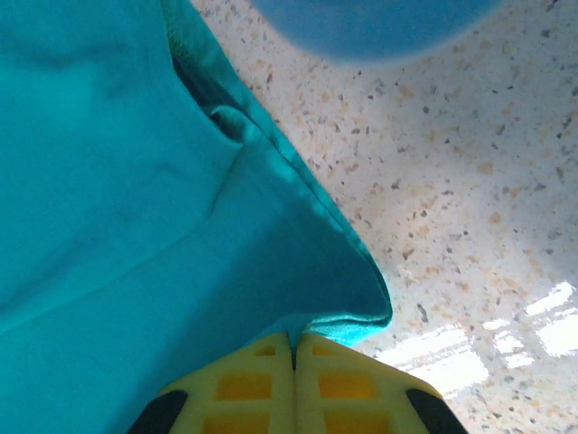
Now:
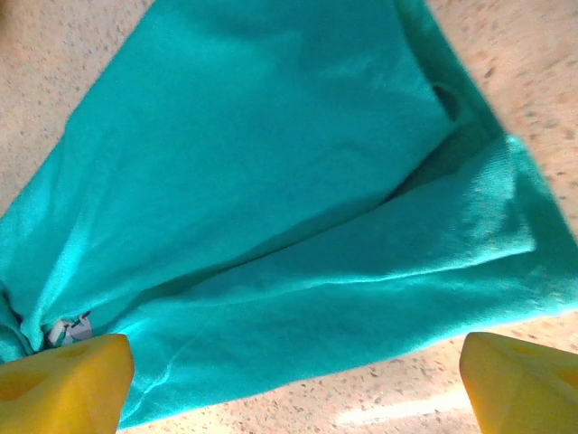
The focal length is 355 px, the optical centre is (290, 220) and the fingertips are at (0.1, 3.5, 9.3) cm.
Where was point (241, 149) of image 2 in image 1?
[79, 176]
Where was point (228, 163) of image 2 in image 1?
[71, 190]
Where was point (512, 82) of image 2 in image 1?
[287, 86]
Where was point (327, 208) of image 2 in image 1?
[160, 225]
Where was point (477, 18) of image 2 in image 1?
[250, 30]
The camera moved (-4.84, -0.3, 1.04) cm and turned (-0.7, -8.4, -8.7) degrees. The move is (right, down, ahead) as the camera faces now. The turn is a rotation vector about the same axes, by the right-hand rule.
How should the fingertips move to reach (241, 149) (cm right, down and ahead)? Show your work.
In image 1: (79, 176)
Lens distortion: small
Corrected for the turn = (79, 176) rotated by (0.7, 8.4, 8.7) degrees = (152, 149)
Shift in x = 152 - 241 = -89 px
Pixels from centre = 152 - 290 = -138 px
Depth = (focal length * move right - pixels from centre * move ahead) / shift = (355 * (-4.84) - (-138) * 1.04) / (-89) = (-1718.2 - (-143.52)) / (-89) = -1574.68 / (-89) = 17.7 cm
Right of the camera = (x - centre x) * depth / focal length = (241 - 290) * 17.7 / 355 = -2.4 cm
Down from the camera = (y - centre y) * depth / focal length = (149 - 220) * 17.7 / 355 = -3.5 cm
Offset = (right, down, depth) - fingertips = (-2.4, -3.5, 17.7) - (0.1, 3.5, 9.3) = (-2.5, -7.0, 8.4) cm
Between the fingers? no
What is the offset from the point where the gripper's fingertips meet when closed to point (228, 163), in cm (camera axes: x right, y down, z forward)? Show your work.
In image 1: (71, 190)
Lens distortion: small
Corrected for the turn = (71, 190) rotated by (0.7, 8.4, 8.7) degrees = (144, 161)
Shift in x = 144 - 228 = -84 px
Pixels from centre = 144 - 290 = -146 px
Depth = (focal length * move right - pixels from centre * move ahead) / shift = (355 * (-4.84) - (-146) * 1.04) / (-84) = (-1718.2 - (-151.84)) / (-84) = -1566.36 / (-84) = 18.6 cm
Right of the camera = (x - centre x) * depth / focal length = (228 - 290) * 18.6 / 355 = -3.2 cm
Down from the camera = (y - centre y) * depth / focal length = (163 - 220) * 18.6 / 355 = -3.0 cm
Offset = (right, down, depth) - fingertips = (-3.2, -3.0, 18.6) - (0.1, 3.5, 9.3) = (-3.3, -6.5, 9.3) cm
Between the fingers? no
